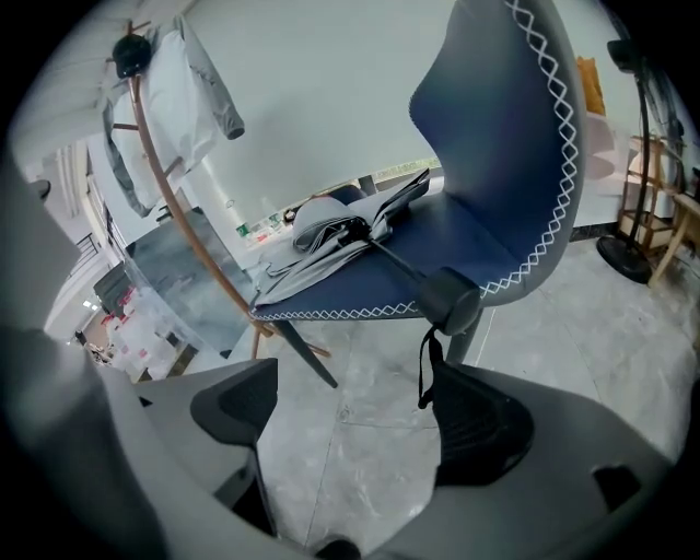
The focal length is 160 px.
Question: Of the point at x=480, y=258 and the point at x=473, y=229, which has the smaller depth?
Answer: The point at x=480, y=258.

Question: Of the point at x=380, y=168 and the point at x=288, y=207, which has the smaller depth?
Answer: The point at x=380, y=168.

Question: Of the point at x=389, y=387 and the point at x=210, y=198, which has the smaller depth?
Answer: The point at x=389, y=387.

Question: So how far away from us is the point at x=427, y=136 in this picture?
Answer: Around 30.6 centimeters.

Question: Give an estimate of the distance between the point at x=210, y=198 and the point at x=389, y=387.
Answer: Around 134.0 centimeters.

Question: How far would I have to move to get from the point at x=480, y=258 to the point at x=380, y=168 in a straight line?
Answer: Around 80.5 centimeters.

